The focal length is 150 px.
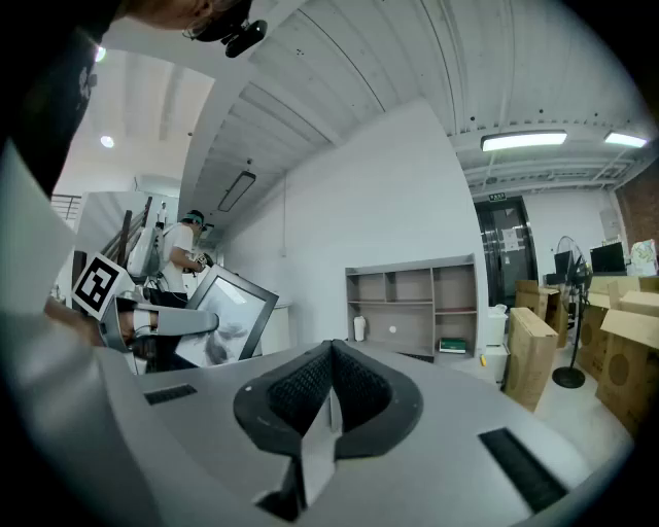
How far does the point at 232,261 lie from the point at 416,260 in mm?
3737

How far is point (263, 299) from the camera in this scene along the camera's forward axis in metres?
0.223

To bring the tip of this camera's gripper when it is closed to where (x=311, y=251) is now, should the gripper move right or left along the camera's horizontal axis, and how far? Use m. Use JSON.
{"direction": "left", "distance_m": 0.210}

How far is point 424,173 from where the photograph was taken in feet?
3.260

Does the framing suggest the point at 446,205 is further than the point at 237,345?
Yes

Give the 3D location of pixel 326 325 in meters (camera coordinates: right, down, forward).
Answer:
(-0.046, 0.615, 1.471)

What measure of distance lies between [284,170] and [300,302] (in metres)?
1.964

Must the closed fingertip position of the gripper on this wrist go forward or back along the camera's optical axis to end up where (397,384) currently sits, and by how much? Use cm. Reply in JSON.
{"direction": "back", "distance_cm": 5.2}

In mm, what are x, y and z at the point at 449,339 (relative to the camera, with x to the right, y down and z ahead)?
(767, 493, 810)

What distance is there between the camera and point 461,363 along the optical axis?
2.087ft

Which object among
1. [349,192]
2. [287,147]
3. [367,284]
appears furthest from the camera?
[287,147]

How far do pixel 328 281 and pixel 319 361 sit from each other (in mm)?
1406

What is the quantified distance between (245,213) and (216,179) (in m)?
1.058

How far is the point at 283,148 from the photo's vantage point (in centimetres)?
173.2

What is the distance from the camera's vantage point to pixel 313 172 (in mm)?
1763

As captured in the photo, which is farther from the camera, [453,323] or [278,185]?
[278,185]

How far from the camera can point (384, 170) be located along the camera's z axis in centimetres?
120.2

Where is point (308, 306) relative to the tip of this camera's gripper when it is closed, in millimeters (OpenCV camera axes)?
(-244, 411, 1533)

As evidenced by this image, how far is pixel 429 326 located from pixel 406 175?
3.803 feet

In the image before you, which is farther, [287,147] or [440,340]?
[287,147]

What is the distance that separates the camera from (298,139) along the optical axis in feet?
5.298

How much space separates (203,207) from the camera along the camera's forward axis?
2.662m

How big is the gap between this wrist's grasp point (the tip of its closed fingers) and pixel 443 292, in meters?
1.088

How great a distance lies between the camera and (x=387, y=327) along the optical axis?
1.109m

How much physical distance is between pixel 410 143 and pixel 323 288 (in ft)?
5.118

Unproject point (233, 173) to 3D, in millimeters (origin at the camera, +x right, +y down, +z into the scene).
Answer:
(-1525, -1400, 1978)

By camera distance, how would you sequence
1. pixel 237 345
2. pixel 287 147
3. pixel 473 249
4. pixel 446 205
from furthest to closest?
pixel 287 147
pixel 446 205
pixel 473 249
pixel 237 345
